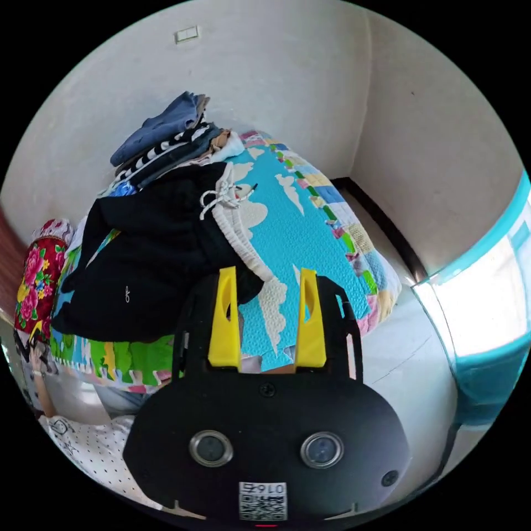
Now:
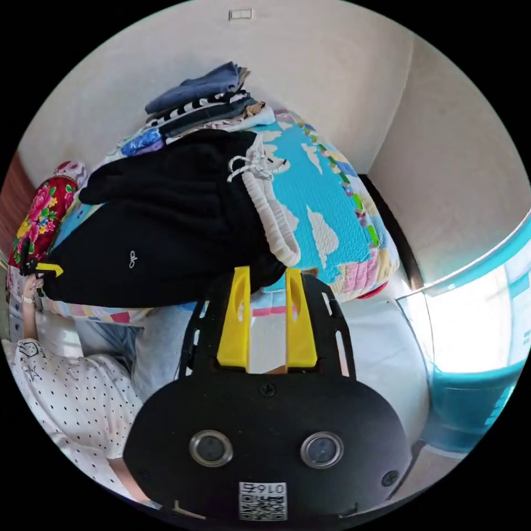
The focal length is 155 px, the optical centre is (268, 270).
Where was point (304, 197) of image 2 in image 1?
[288, 254]
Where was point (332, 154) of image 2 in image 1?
[311, 180]
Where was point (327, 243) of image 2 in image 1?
hidden
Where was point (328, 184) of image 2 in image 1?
[313, 228]
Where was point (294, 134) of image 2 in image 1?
[267, 162]
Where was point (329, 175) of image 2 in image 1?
[312, 213]
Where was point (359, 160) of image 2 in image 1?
[339, 165]
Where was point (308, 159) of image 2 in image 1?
[286, 195]
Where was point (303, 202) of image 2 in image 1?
[287, 261]
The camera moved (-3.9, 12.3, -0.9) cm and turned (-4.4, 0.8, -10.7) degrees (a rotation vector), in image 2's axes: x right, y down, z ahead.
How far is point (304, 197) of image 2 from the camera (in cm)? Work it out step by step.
Match in image 1: (288, 254)
Lens distortion: too large to triangulate
Depth ≈ 34.5 cm
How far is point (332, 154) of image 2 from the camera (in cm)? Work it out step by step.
Match in image 1: (311, 180)
Lens distortion: too large to triangulate
Depth ≈ 44.6 cm
